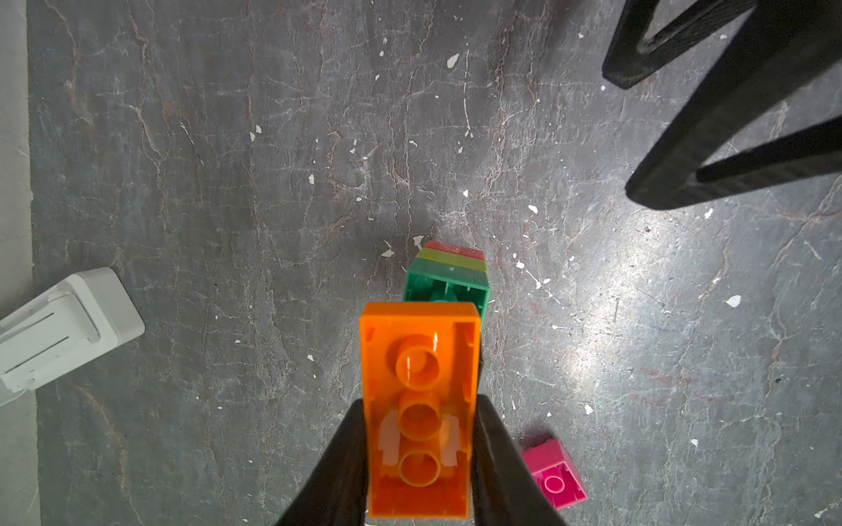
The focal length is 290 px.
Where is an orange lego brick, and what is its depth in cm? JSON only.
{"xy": [419, 338], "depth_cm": 7.9}
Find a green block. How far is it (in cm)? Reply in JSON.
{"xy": [437, 282], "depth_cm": 11.5}
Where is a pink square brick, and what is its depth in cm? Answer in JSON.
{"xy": [548, 461], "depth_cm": 20.7}
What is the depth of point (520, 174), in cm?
19.2
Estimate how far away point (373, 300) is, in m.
0.227
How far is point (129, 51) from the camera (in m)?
0.223
